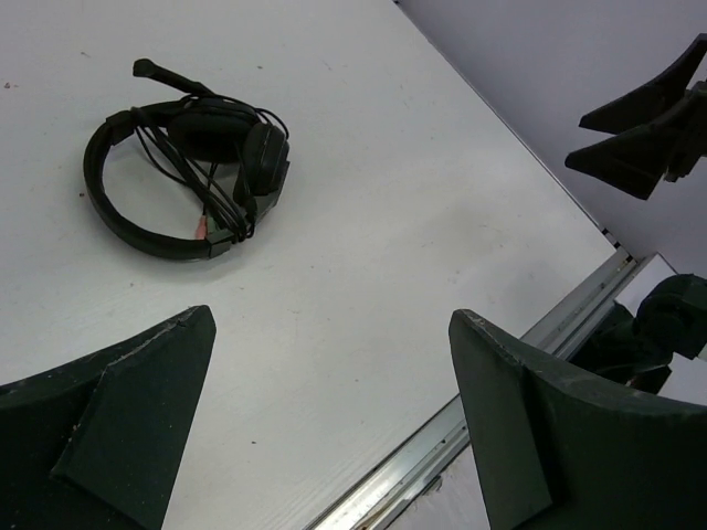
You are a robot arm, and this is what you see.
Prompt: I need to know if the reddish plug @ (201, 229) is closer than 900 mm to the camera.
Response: Yes

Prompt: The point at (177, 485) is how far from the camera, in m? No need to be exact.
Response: About 0.31 m

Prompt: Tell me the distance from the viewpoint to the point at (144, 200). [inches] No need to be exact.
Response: About 16 in

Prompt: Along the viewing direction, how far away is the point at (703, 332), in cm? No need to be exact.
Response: About 44 cm

